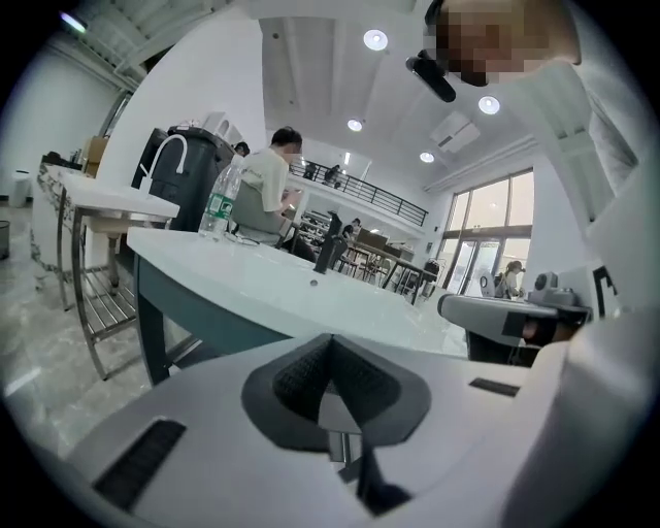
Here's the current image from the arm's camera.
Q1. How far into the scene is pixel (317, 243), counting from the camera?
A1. Its depth is about 558 cm.

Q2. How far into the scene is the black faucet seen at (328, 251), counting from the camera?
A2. Its depth is about 48 cm.

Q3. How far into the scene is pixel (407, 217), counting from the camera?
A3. Its depth is about 543 cm.

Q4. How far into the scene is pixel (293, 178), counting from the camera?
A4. Its depth is about 521 cm.

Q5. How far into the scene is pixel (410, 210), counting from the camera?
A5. Its depth is about 540 cm.

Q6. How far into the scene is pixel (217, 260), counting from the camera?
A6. Its depth is about 21 cm.

